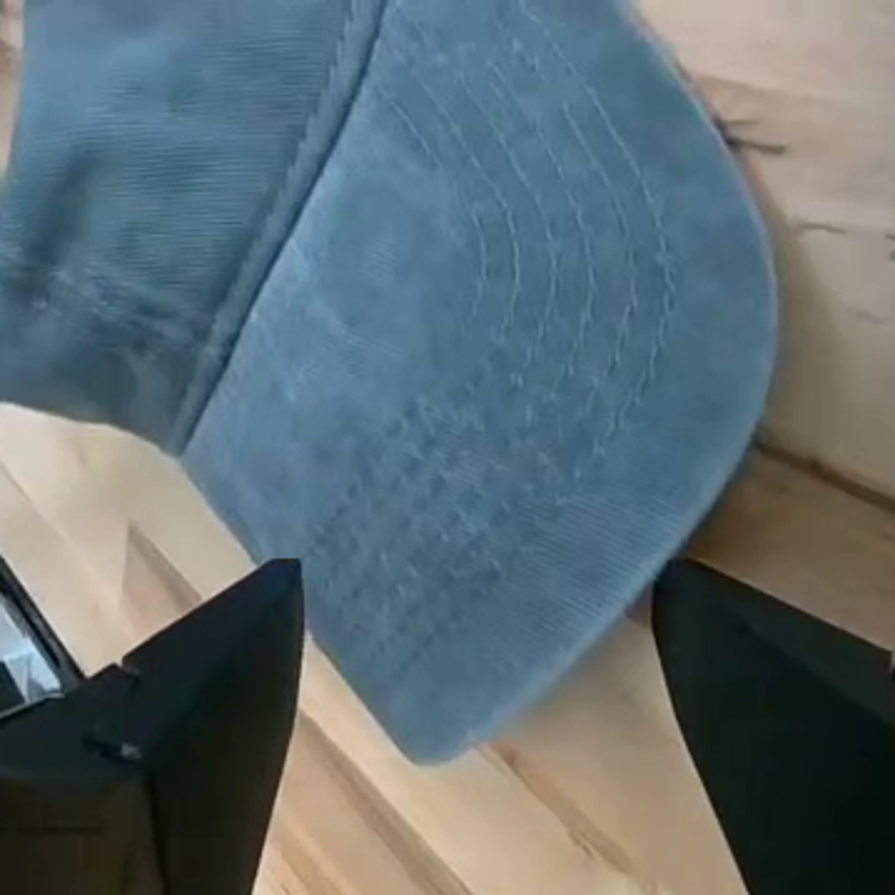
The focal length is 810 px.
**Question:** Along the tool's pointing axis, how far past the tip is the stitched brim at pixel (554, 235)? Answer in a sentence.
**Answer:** The along-axis distance from the fingertips to the stitched brim at pixel (554, 235) works out to 3.5 cm.

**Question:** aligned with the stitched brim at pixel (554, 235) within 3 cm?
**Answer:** no

